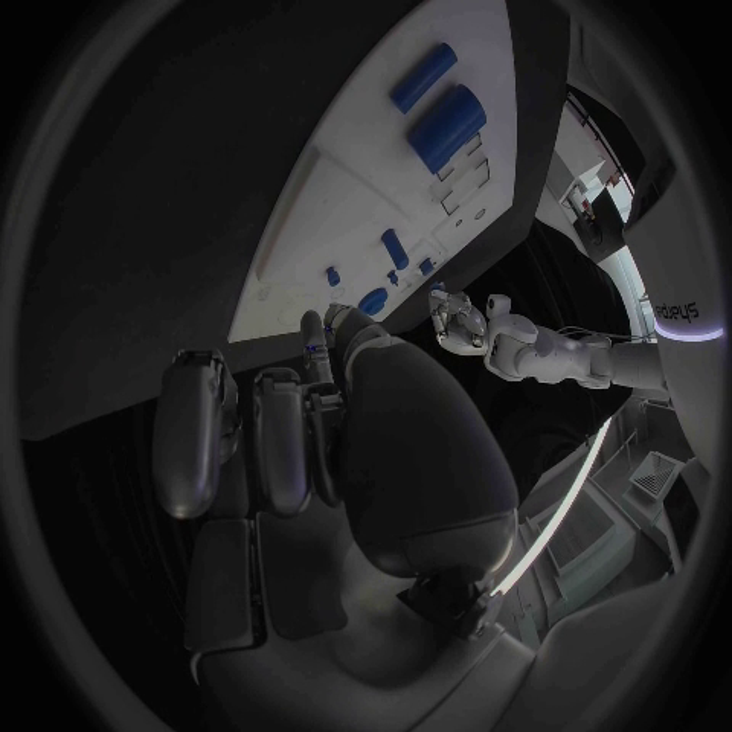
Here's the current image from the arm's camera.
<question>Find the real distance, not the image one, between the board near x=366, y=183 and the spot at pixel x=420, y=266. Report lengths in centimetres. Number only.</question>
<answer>21.6</answer>
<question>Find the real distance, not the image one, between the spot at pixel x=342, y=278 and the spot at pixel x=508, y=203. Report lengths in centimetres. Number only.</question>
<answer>35.4</answer>
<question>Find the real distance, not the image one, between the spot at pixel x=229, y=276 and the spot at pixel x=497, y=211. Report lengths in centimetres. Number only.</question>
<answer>43.8</answer>
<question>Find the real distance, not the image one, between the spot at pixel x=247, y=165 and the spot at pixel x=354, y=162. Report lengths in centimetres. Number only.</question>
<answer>7.8</answer>
